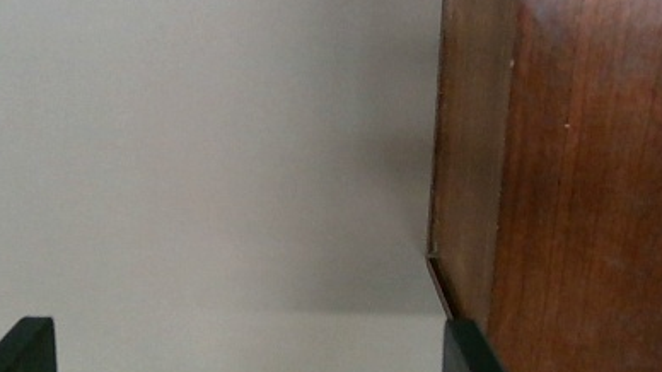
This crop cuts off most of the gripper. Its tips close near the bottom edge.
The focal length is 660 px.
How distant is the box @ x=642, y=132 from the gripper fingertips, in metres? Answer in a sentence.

Right now, the box is 0.332 meters from the gripper tips.

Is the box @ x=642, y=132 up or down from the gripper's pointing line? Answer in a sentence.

In the gripper's frame, the vertical direction toward the box @ x=642, y=132 is up.

